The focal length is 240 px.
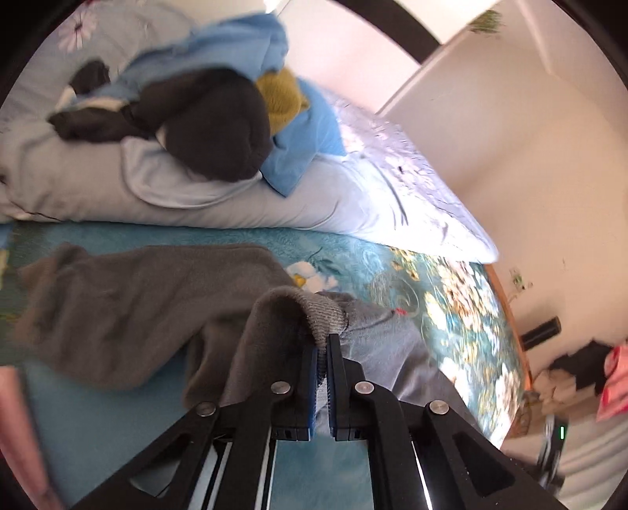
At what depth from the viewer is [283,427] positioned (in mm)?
59

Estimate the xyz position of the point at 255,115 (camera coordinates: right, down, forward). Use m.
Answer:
(-0.065, -0.166, 0.215)

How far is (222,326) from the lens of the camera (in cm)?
14.9

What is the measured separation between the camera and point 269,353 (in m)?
0.119

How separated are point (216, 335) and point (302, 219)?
203mm

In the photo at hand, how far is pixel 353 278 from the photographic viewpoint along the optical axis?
307 mm

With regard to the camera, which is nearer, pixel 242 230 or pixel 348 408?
pixel 348 408

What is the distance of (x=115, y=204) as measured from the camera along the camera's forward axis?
179mm

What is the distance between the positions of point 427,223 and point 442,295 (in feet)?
0.591

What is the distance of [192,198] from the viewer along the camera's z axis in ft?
0.768

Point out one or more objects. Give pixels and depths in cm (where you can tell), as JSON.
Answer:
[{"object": "teal floral bedspread", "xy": [393, 275], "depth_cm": 35.7}, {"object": "pale floral quilt", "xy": [353, 196], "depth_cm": 39.2}, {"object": "grey sweater", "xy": [137, 298]}]

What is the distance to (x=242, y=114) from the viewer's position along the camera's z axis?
0.692 ft

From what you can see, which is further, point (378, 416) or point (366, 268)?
point (366, 268)

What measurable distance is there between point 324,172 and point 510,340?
2.533 feet

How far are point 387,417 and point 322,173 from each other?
1.154ft

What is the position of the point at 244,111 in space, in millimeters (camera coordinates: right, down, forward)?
(-76, -169, 209)

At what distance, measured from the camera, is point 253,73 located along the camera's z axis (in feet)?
0.638

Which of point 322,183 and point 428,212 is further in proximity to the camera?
point 428,212
